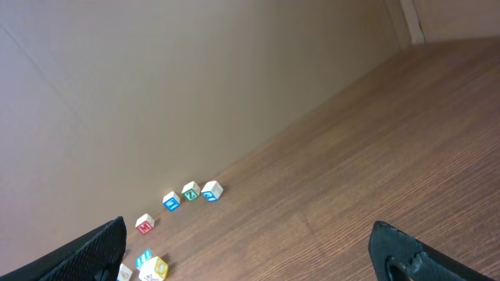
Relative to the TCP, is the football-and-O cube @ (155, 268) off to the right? Nope
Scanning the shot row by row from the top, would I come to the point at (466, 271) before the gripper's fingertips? Nope
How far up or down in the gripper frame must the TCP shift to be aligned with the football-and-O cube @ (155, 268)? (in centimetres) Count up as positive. -29
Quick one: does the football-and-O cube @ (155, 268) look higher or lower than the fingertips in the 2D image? Lower
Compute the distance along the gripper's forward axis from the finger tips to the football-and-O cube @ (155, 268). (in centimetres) 22
